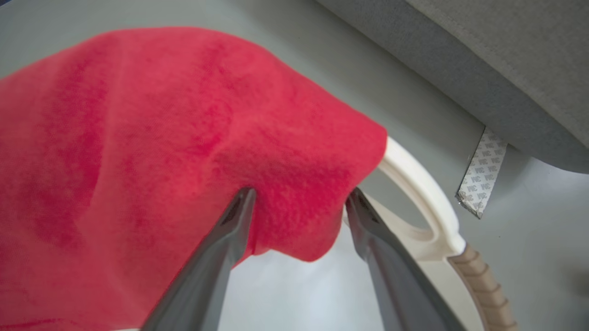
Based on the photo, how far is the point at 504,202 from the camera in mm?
293

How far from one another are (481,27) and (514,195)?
0.241 meters

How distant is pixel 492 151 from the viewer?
0.308 metres

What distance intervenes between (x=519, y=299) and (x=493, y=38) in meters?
0.293

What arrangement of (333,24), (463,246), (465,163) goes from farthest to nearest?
(333,24)
(465,163)
(463,246)

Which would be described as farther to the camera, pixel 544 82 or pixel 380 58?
pixel 380 58

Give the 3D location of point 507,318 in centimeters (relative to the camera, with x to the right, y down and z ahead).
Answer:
(8.8, 5.9, 8.7)

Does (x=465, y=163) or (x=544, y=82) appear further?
(x=465, y=163)

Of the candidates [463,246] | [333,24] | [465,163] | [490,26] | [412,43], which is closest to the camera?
[463,246]

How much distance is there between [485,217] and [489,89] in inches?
6.43

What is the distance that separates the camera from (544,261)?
0.894 feet

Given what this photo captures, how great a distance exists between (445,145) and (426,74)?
0.352ft

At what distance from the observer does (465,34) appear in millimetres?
193

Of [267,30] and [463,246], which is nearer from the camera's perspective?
[463,246]

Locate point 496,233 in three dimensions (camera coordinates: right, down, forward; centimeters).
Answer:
(25.8, 7.4, 27.8)

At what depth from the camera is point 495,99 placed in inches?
8.84

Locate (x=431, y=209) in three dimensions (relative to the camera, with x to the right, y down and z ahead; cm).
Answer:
(5.3, 1.3, 8.6)

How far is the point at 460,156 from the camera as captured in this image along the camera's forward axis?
30.6cm

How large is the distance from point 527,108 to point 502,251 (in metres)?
0.176

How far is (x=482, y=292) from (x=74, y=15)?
1.734 feet

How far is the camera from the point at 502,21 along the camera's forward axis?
0.170 meters

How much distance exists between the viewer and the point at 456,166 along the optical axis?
0.986 feet

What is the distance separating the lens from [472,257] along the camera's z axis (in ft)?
0.300
